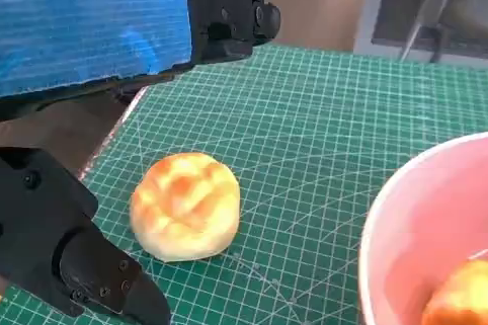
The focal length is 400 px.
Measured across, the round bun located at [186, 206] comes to 75 mm.
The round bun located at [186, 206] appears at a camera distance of 257 mm.
